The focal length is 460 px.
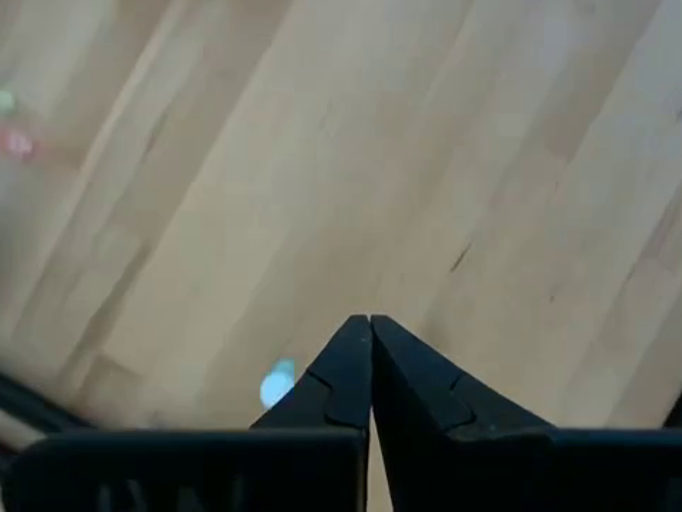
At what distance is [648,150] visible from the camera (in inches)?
16.43

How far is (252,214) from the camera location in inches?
15.79

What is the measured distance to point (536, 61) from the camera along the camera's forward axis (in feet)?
1.353

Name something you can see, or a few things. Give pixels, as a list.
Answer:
- lone pale-capped bottle (276, 384)

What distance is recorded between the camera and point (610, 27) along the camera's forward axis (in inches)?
16.35

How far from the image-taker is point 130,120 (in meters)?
0.396

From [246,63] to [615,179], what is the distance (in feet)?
1.120

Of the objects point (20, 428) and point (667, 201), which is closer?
point (20, 428)

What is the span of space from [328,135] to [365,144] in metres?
0.033

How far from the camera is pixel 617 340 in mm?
416

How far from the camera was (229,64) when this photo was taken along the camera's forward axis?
0.400 meters

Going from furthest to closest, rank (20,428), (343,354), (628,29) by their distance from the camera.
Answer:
(628,29) > (20,428) > (343,354)

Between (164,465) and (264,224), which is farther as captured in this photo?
(264,224)

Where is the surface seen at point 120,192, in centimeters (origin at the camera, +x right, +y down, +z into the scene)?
(-19.5, -5.5, 39.5)

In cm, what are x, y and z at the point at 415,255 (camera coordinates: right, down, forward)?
(6.5, 0.0, 40.8)

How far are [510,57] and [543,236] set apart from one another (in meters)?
0.160

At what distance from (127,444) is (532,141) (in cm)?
43.6

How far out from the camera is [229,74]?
0.400 m
